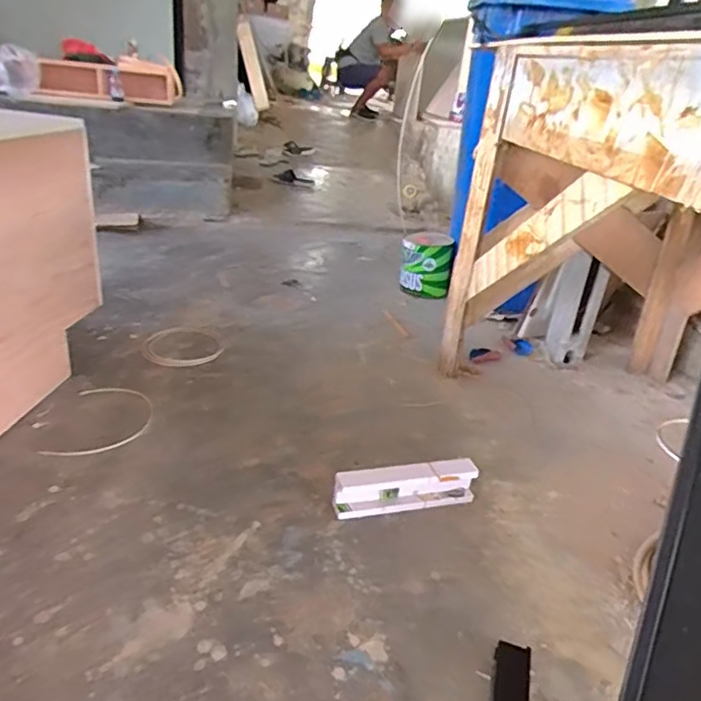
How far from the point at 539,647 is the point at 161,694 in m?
0.530

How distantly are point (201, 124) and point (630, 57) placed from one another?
193.2 centimetres

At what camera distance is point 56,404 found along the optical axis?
1.281 metres

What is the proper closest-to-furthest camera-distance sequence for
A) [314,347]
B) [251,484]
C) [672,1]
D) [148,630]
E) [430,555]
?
[148,630]
[430,555]
[251,484]
[672,1]
[314,347]

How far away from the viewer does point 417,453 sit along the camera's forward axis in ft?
4.059

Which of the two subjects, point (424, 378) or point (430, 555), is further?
point (424, 378)

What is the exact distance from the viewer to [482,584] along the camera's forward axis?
0.936 m

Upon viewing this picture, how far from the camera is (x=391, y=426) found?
129.8 cm

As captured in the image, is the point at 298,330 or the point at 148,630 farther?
the point at 298,330

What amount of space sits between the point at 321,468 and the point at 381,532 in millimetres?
204

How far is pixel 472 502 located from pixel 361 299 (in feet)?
3.101

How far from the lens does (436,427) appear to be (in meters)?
1.324

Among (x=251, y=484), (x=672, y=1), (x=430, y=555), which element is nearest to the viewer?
(x=430, y=555)

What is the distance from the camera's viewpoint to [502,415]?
4.723 ft

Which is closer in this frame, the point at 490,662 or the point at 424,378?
the point at 490,662

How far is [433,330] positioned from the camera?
181.9cm

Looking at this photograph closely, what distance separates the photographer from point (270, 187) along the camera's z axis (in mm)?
2855

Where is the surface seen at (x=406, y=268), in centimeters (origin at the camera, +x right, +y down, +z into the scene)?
(19.3, -28.3, 199.0)

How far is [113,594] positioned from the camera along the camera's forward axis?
85.9 cm

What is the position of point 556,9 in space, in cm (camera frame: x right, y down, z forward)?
(53.1, -88.1, 148.6)

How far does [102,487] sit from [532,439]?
933 millimetres

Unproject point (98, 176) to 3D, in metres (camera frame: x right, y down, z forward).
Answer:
(-1.032, -0.711, 2.356)

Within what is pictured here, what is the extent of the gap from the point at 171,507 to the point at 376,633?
1.391 ft
